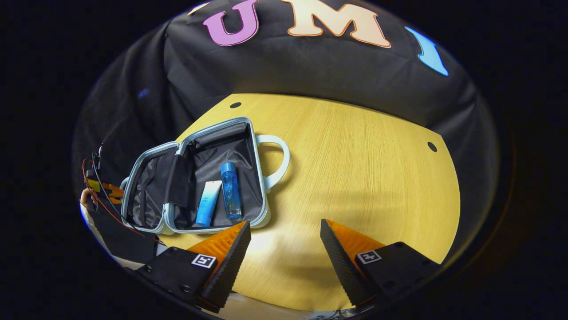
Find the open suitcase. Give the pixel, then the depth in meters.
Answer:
[195, 178], 0.335 meters

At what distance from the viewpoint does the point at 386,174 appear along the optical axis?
0.304m

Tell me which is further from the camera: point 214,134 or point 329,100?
point 329,100

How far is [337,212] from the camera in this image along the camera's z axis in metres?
0.265

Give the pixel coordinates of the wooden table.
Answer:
[355, 178]

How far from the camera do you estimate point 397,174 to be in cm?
29.7

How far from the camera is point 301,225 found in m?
0.259

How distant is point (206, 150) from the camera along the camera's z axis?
40.5 cm

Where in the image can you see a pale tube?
(208, 203)

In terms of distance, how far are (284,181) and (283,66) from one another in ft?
1.667

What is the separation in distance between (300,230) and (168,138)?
41.39 inches

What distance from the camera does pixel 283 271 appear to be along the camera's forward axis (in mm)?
199

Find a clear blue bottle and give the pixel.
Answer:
[230,190]

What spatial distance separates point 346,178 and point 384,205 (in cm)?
12.3

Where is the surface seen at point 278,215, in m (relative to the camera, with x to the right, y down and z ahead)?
(-0.011, 0.120, 0.278)

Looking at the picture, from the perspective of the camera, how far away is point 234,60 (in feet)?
1.487

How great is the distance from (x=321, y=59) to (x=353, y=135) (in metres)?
0.346

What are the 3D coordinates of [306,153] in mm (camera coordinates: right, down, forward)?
(60, -34, 375)

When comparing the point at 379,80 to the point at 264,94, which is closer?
the point at 379,80

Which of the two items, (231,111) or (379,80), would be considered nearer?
(379,80)

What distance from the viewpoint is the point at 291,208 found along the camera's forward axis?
0.286 meters
